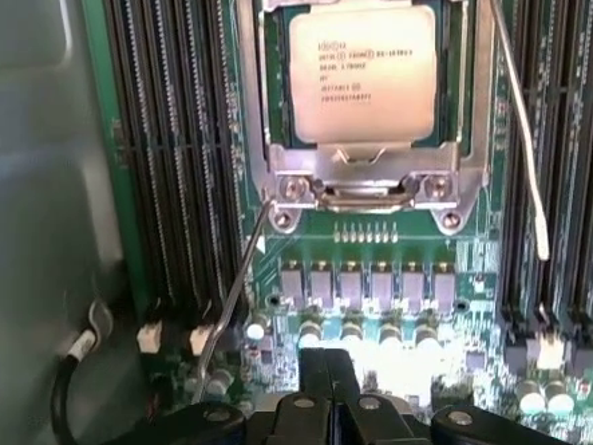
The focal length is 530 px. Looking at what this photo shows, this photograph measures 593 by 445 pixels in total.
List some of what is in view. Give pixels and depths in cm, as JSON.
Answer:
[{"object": "cpu", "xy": [364, 73], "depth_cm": 15.6}, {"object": "green motherboard", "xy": [392, 294], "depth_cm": 18.2}]

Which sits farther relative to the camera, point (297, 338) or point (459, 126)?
point (297, 338)

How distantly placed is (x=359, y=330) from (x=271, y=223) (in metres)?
0.050

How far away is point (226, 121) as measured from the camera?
17.2cm

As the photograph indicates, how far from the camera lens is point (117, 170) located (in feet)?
0.614

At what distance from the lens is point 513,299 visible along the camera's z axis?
0.175 m

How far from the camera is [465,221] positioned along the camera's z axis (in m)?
0.173

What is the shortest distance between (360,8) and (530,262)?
96mm

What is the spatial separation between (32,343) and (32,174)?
0.051 metres

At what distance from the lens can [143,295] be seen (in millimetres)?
203

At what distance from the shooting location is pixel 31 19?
151 mm

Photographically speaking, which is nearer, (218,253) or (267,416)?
(267,416)

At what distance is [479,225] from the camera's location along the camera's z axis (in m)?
0.173

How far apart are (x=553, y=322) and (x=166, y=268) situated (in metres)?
0.134

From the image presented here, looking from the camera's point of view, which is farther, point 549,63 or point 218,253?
point 218,253

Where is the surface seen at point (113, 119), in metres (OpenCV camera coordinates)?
(-0.064, -0.036, 0.182)

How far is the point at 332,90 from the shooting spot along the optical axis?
0.522ft

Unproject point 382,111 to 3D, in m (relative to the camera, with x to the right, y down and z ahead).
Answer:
(0.026, -0.033, 0.159)
